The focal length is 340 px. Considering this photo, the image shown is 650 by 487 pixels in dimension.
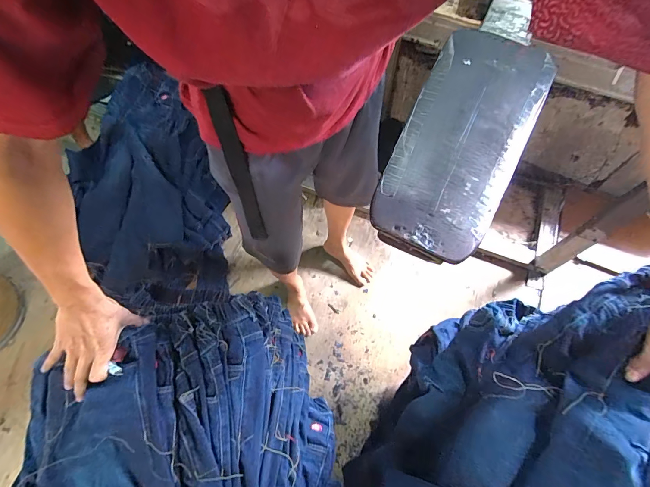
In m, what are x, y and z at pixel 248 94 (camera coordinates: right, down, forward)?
(-0.105, -0.204, 0.471)

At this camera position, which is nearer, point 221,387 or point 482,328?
point 221,387

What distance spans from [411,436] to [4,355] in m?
1.456

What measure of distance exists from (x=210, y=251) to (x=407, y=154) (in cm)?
107.7

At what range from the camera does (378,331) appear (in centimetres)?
128.7

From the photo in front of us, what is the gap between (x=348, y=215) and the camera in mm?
1181

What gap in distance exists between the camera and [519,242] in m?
1.434

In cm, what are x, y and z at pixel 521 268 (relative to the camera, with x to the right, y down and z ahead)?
(79.7, 10.3, 137.2)

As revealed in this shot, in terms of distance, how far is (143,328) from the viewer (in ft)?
1.974

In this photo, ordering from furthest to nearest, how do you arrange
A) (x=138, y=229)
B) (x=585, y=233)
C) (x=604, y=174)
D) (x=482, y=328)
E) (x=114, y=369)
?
1. (x=604, y=174)
2. (x=138, y=229)
3. (x=585, y=233)
4. (x=482, y=328)
5. (x=114, y=369)

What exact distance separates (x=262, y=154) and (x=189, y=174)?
0.861 m

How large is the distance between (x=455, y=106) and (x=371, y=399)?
990mm

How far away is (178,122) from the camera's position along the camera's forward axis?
1.231m

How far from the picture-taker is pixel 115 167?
1.272 metres

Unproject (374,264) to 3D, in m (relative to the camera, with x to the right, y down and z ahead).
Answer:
(0.205, 0.089, 1.406)

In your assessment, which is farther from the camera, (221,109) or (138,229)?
(138,229)

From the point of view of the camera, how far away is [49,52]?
23.9 cm

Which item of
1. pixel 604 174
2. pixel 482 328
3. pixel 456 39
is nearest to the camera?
pixel 456 39

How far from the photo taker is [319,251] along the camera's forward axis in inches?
56.46

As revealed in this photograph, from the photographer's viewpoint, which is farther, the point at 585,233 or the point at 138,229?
the point at 138,229

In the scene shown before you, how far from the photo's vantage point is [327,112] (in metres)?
0.511

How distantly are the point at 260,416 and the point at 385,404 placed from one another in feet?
2.321

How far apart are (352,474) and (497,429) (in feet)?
2.313
